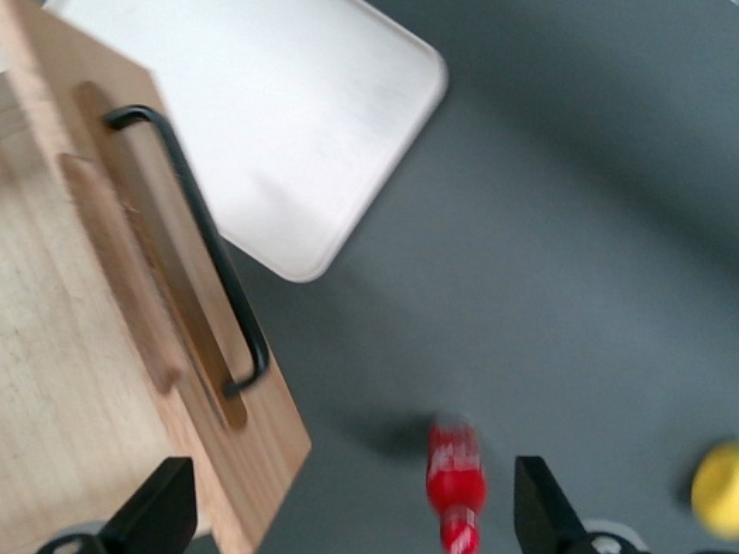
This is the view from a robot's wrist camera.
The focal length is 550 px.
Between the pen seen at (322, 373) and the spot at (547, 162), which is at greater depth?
Can't see any pen.
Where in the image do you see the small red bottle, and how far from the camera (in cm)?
(456, 491), 43 cm
